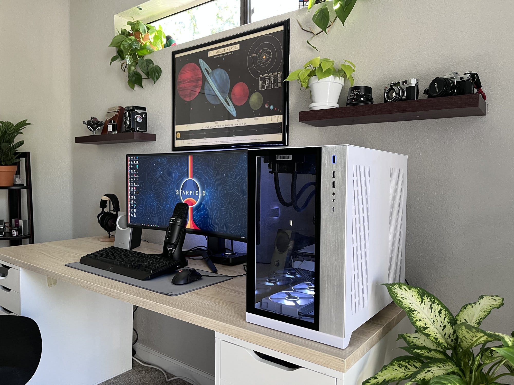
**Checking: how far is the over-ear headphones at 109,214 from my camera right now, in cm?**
around 244.9 cm

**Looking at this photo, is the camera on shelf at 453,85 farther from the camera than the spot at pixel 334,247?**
yes

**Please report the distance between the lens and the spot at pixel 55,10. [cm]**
around 292.6 cm

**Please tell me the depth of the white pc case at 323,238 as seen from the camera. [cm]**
around 129.5 cm

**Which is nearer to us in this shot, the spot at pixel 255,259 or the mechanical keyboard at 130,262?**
the spot at pixel 255,259

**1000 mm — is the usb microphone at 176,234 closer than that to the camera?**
no

